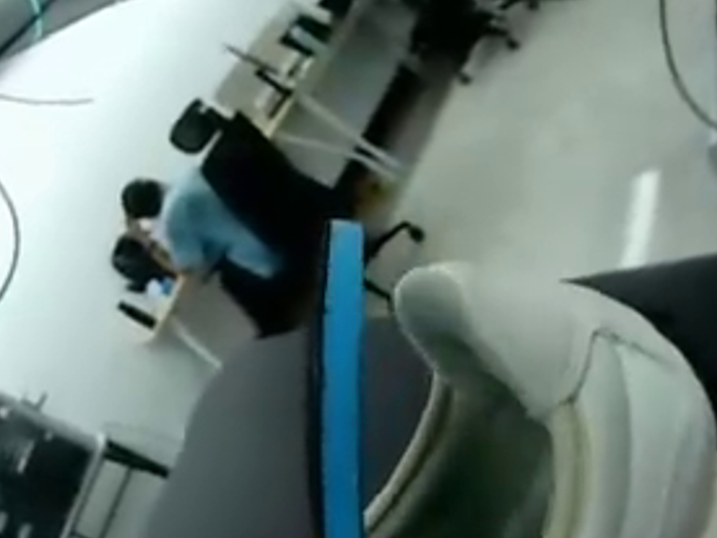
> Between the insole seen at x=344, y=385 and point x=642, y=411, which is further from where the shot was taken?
Point x=642, y=411.
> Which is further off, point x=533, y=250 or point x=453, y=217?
Point x=453, y=217.
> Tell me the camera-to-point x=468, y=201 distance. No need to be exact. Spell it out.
Two hundred eighteen centimetres.
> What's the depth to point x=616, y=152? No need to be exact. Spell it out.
One hundred fifty-four centimetres.
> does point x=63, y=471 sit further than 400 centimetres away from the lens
No.
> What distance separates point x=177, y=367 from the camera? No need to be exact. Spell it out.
Two hundred ninety centimetres.
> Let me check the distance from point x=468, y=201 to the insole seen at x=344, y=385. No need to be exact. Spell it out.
Two hundred sixteen centimetres.
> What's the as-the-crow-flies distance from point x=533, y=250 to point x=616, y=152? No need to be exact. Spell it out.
Forty-two centimetres.
